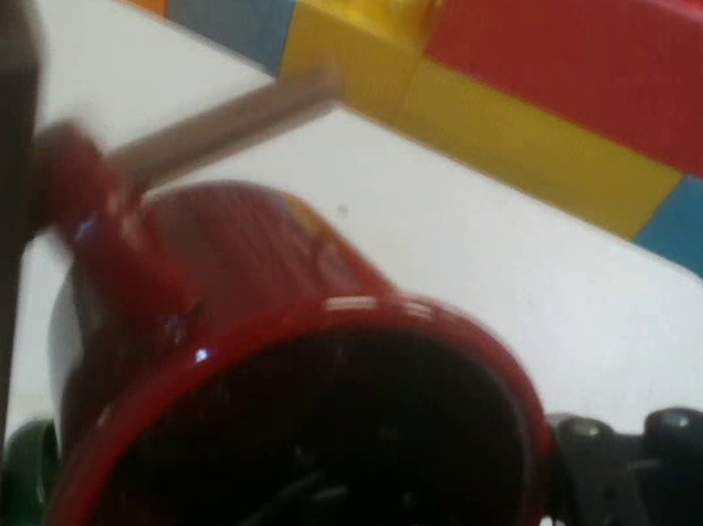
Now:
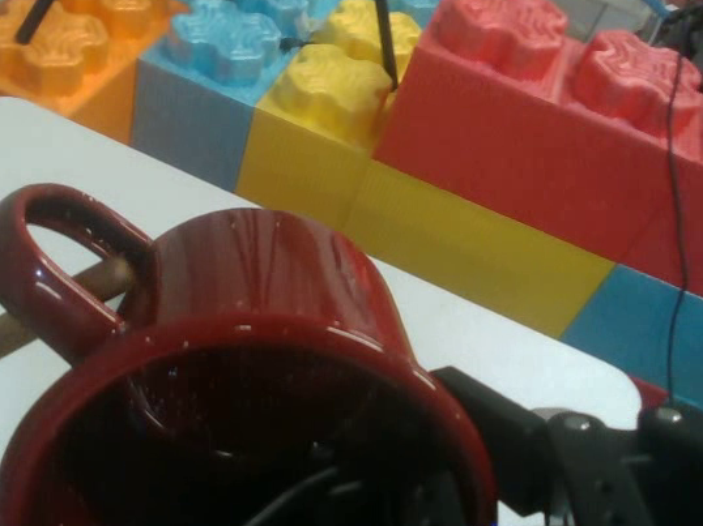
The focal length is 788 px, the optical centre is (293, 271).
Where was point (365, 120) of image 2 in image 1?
[416, 13]
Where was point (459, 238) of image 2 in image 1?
[512, 144]
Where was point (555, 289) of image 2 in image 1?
[614, 201]
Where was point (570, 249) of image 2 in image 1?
[634, 157]
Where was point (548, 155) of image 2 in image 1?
[618, 50]
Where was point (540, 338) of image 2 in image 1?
[608, 240]
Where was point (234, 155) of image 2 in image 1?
[273, 53]
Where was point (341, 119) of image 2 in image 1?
[391, 11]
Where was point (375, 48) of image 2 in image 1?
out of view
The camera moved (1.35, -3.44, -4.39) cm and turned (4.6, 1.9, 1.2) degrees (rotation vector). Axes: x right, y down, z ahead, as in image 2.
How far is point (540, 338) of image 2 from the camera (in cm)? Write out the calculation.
Same point in image 1: (608, 240)
Lens distortion: small
With the camera's turn undone = (608, 240) rotated by (-4.6, -1.9, -1.2) degrees = (578, 297)
Shift in y = 297 - 338 = -41 px
Pixels from centre = 297 - 271 = 26 px
Depth = (focal length * move down - pixels from centre * move ahead) / shift = (788 * (-3.44) - 26 * (-4.39)) / (-41) = (-2710.72 - (-114.14)) / (-41) = -2596.58 / (-41) = 63.3 cm
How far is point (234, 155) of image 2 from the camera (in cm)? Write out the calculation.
Same point in image 1: (273, 53)
Lens distortion: small
With the camera's turn undone = (273, 53) rotated by (-4.6, -1.9, -1.2) degrees = (244, 120)
Shift in y = 120 - 155 = -35 px
Pixels from centre = 120 - 271 = -151 px
Depth = (focal length * move down - pixels from centre * move ahead) / shift = (788 * (-3.44) - (-151) * (-4.39)) / (-35) = (-2710.72 - 662.89) / (-35) = -3373.61 / (-35) = 96.4 cm
